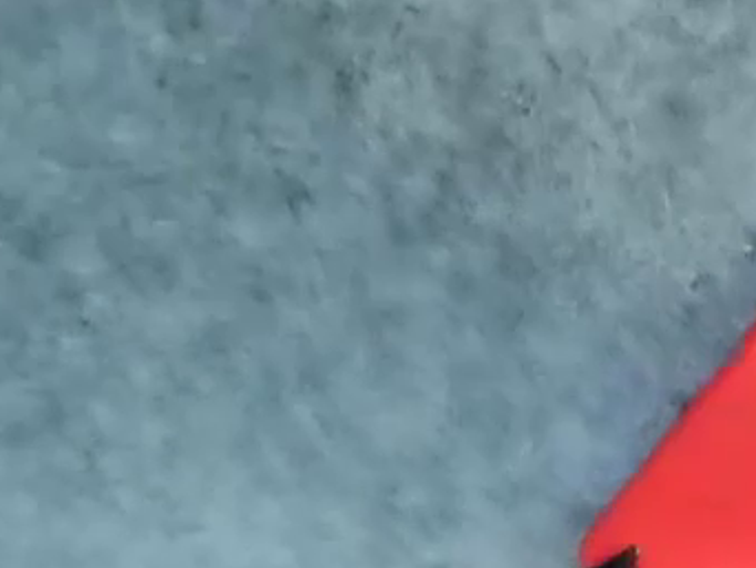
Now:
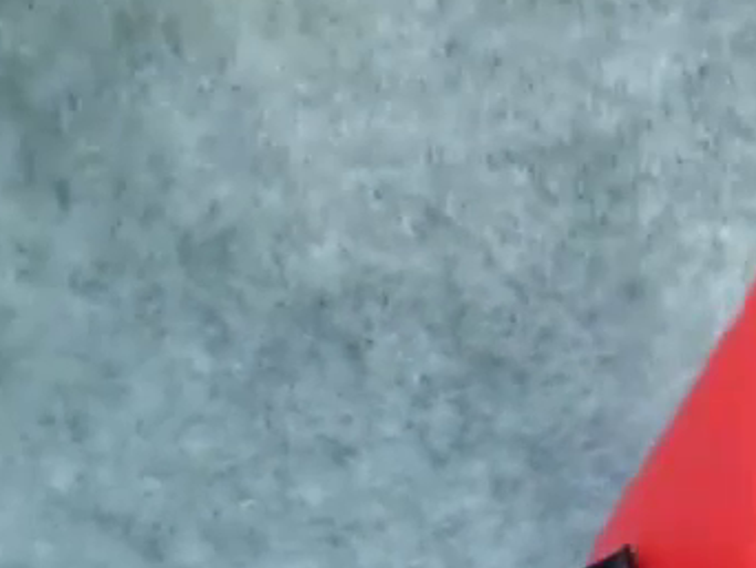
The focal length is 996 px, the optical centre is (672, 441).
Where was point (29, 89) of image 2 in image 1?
out of view
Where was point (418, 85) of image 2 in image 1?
out of view
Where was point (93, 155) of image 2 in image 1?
out of view
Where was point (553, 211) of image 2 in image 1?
out of view
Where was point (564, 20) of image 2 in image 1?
out of view
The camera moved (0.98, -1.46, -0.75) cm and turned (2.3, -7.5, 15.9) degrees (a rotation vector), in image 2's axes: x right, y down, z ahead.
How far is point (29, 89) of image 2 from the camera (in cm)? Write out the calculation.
Same point in image 1: out of view, so can't triangulate
Estimated depth ≈ 11.2 cm
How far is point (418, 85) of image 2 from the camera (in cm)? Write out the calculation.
Same point in image 1: out of view, so can't triangulate
Estimated depth ≈ 11.0 cm
